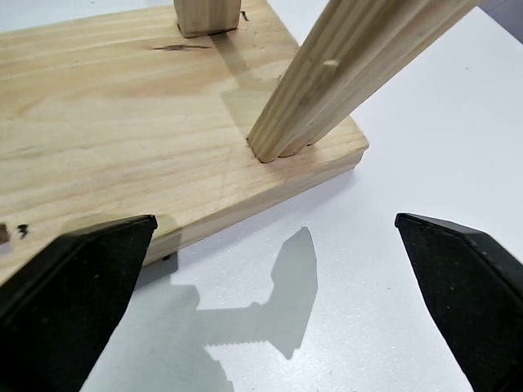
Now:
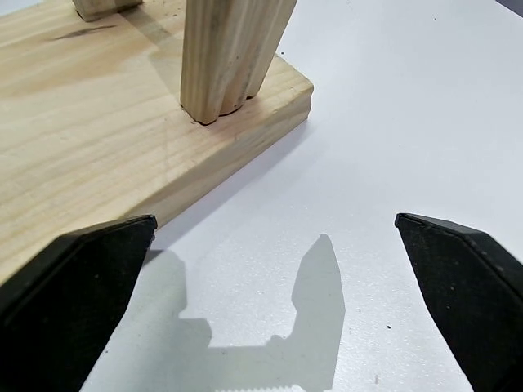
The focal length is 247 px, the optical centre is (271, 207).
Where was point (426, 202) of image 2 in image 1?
hidden
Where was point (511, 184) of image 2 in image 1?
hidden
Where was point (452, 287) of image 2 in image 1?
on the gripper
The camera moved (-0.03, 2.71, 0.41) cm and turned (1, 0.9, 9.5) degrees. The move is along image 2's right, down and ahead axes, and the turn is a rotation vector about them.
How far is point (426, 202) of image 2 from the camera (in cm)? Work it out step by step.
Match in image 1: hidden, so can't triangulate
Depth ≈ 15.1 cm
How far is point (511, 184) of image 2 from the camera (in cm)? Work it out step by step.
Match in image 1: hidden, so can't triangulate
Depth ≈ 16.6 cm
